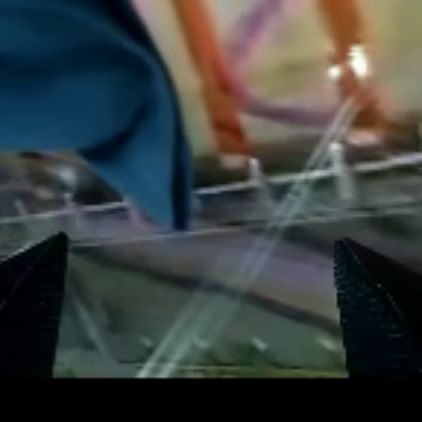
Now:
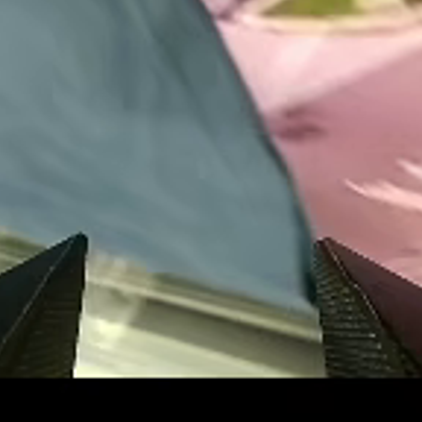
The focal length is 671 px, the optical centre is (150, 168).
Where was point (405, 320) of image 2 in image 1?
on the gripper
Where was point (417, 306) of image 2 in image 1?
on the gripper
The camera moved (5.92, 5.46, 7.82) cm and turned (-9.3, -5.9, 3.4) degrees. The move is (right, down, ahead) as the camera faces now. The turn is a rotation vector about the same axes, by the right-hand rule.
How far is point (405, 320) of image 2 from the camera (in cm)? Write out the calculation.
Match in image 1: it moves with the camera, so can't triangulate
Depth by eye ~ 12.8 cm
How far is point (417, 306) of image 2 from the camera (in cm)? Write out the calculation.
Match in image 1: it moves with the camera, so can't triangulate
Depth by eye ~ 13.0 cm
